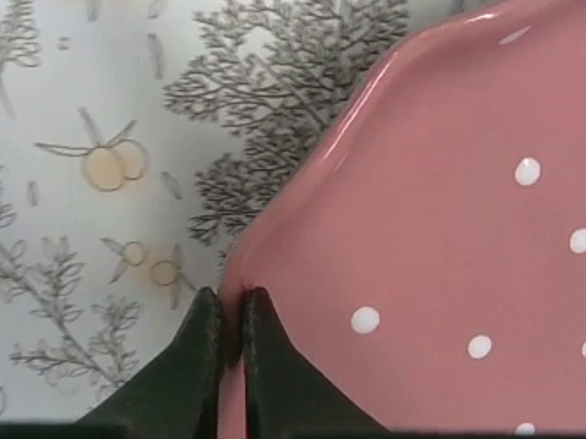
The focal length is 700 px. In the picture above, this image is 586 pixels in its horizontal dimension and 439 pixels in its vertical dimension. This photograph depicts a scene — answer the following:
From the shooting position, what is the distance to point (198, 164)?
0.163 meters

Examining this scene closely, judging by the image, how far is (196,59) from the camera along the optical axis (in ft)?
0.505

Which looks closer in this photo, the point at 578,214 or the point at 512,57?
the point at 512,57

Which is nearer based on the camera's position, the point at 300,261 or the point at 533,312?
the point at 300,261

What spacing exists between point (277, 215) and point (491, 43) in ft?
0.199

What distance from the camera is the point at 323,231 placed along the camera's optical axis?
0.523ft

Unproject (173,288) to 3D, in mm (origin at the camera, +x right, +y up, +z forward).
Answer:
(-30, -17, 174)

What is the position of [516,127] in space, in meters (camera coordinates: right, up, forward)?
(0.051, 0.021, 0.164)

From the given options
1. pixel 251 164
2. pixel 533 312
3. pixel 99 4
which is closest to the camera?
pixel 99 4

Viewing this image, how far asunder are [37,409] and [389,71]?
124mm

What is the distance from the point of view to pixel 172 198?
6.49 inches

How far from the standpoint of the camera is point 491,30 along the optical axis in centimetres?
15.1

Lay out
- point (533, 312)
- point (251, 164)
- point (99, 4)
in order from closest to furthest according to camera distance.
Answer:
1. point (99, 4)
2. point (251, 164)
3. point (533, 312)

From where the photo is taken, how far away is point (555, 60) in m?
0.161

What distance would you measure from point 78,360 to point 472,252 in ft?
0.338

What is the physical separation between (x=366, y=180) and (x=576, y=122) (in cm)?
5.3

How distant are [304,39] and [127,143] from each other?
1.84 inches

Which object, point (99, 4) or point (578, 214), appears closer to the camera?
point (99, 4)

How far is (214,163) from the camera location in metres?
0.164

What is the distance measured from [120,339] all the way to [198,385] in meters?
0.094

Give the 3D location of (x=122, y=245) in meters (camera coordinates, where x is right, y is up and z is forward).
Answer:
(-0.042, -0.006, 0.167)

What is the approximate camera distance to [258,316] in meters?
0.117

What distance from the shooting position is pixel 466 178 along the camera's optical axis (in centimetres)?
16.6
